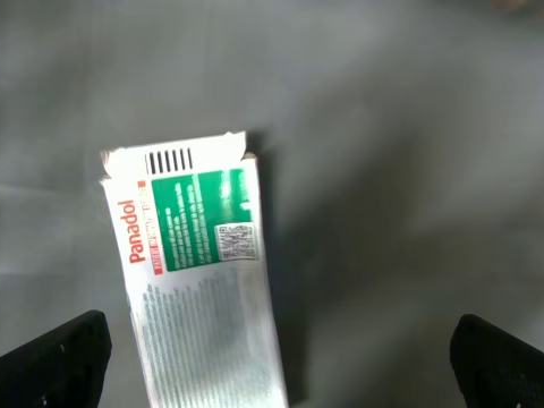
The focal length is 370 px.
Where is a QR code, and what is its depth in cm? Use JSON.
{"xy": [234, 234], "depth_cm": 13.5}
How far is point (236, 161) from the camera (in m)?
0.130
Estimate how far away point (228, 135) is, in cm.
14.3
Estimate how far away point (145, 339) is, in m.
0.138
